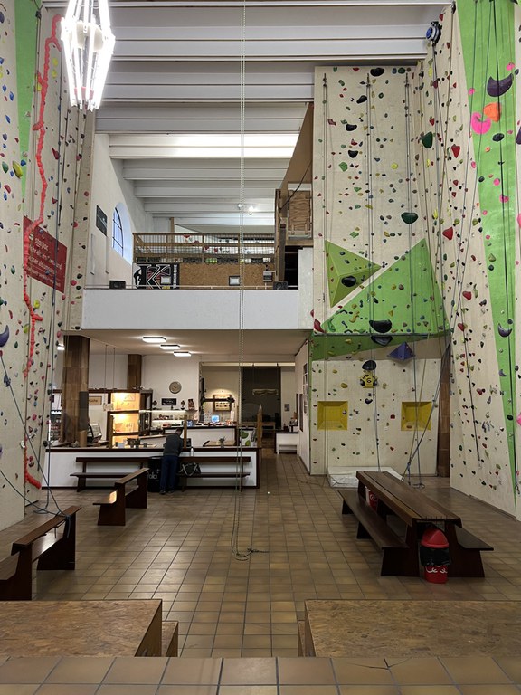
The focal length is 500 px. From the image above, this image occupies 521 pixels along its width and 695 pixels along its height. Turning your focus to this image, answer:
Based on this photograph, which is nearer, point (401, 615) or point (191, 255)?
point (401, 615)

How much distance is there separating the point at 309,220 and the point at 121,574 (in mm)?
6983

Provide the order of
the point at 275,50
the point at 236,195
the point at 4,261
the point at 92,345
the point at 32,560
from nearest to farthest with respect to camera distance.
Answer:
the point at 32,560 → the point at 4,261 → the point at 275,50 → the point at 92,345 → the point at 236,195

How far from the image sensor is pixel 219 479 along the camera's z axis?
28.7ft

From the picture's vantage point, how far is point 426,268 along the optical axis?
8906 mm

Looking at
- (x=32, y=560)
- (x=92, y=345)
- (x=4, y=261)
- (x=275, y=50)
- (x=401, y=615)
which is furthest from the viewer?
(x=92, y=345)

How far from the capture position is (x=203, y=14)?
7980 mm

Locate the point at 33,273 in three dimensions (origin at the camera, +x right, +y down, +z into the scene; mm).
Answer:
(-3213, -1045, 7148)

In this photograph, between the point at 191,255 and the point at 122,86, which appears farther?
the point at 191,255

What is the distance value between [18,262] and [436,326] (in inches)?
265

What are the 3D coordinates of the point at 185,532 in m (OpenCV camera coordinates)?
(-0.88, 2.17, 5.91)

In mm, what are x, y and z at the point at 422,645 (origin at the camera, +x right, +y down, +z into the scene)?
(587, 1077, 1821)

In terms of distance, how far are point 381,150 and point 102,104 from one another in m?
5.58

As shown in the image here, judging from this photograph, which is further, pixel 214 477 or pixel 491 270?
pixel 214 477

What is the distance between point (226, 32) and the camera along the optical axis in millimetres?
8188

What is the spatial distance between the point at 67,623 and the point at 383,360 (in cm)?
816

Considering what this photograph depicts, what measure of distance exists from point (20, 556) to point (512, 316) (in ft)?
18.6

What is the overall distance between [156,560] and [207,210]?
13432 mm

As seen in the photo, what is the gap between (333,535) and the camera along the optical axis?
18.9 feet

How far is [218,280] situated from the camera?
44.0 ft

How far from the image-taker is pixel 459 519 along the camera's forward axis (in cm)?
431

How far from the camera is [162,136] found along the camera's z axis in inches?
484

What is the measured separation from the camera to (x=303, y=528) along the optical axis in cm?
606
